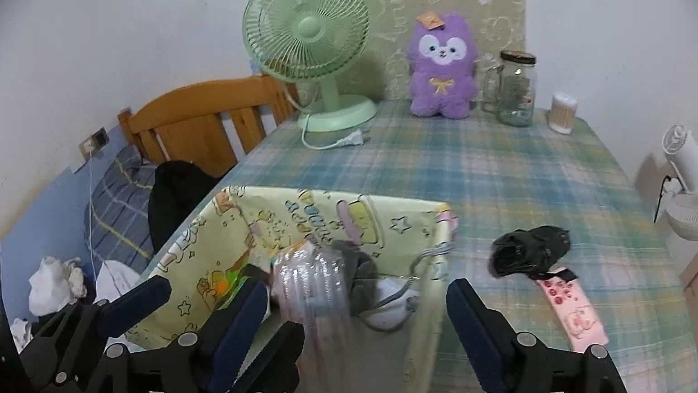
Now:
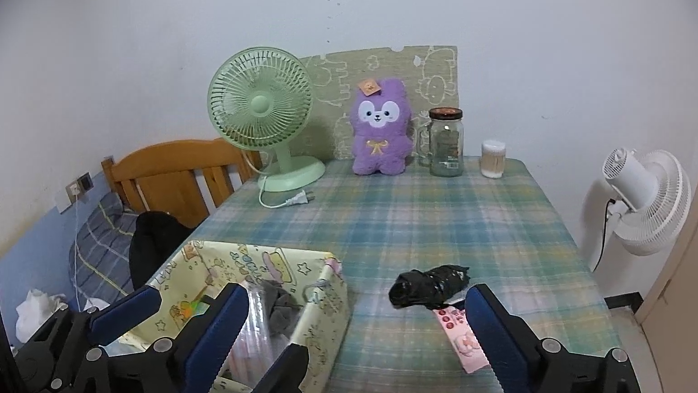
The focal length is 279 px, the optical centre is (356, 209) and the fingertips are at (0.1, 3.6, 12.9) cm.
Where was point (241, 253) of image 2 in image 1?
[304, 203]
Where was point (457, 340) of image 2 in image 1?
[568, 318]
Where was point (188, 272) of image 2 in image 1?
[222, 231]
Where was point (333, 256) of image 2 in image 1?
[449, 208]
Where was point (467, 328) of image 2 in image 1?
[576, 304]
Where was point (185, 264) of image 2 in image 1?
[218, 220]
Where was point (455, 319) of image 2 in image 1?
[562, 292]
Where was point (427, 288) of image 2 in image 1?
[537, 254]
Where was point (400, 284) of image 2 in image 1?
[513, 247]
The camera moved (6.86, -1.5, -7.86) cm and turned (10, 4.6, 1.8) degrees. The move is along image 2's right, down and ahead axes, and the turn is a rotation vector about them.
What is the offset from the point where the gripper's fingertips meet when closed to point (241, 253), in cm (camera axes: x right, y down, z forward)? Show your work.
Match in image 1: (304, 203)
Lens distortion: too large to triangulate
Depth ~ 28.5 cm
Right of the camera ~ -12.5 cm
Down from the camera ~ 4.9 cm
Offset = (right, down, depth) - fingertips = (-12.5, 4.9, 28.5) - (0.1, 3.6, 12.9) = (-12.6, 1.3, 15.6) cm
If I closed now, would that point be between the fingertips? no
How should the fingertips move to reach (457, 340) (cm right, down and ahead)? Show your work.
Match in image 1: (568, 318)
Lens distortion: too large to triangulate
Depth ~ 25.1 cm
Right of the camera ~ 10.5 cm
Down from the camera ~ 13.5 cm
Offset = (right, down, depth) - fingertips = (10.5, 13.5, 25.1) - (0.1, 3.6, 12.9) = (10.4, 9.9, 12.2) cm
If I closed now, would that point be between the fingertips? no
